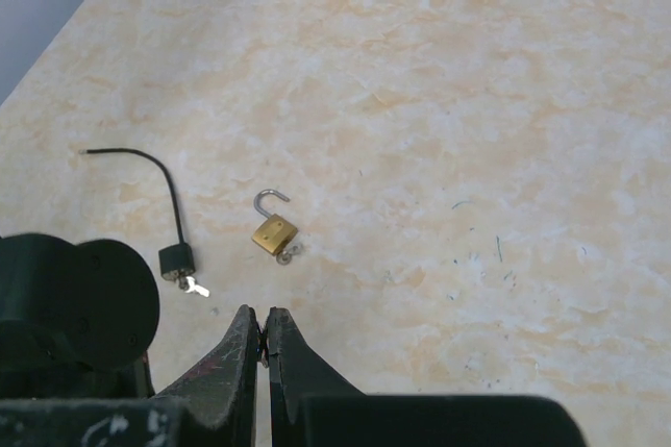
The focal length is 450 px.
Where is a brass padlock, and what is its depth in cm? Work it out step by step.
Pixel: (275, 233)
Edge pixels: (258, 227), (296, 227)
Size in pixels = 296 - 258 = 38 px
Actual size: about 3.9 cm
Distance = focal length * actual size / size in pixels = 450 * 3.9 / 38 = 46.2 cm
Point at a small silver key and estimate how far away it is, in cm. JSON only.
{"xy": [196, 289], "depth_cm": 46.6}
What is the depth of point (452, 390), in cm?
36.5
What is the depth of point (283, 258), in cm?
45.3
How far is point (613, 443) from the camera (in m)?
0.323
